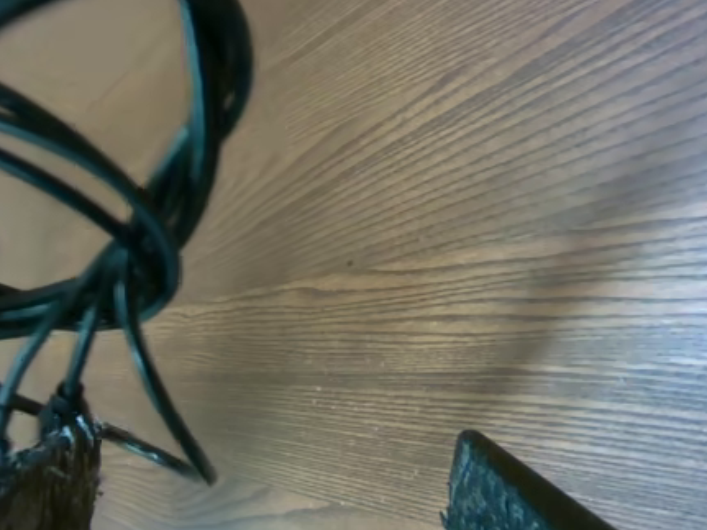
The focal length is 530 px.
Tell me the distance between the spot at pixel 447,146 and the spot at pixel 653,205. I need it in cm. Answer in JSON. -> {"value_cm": 12.6}
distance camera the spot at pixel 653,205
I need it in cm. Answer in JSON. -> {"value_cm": 27.2}
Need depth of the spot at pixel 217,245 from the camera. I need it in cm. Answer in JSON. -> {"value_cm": 52.6}
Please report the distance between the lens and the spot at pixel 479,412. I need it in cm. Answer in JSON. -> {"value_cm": 31.6}
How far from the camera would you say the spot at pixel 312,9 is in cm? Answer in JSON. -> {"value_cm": 47.2}
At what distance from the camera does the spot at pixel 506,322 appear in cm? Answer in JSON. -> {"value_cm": 31.3}
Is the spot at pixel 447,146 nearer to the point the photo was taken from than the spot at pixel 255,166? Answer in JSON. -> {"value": true}
